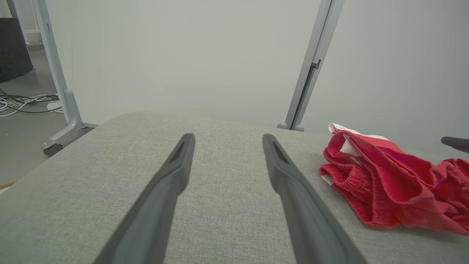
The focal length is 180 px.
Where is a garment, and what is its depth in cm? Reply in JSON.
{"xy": [399, 190], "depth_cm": 19.2}
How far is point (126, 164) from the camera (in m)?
0.282
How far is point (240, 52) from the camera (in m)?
0.662
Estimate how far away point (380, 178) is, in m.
0.201
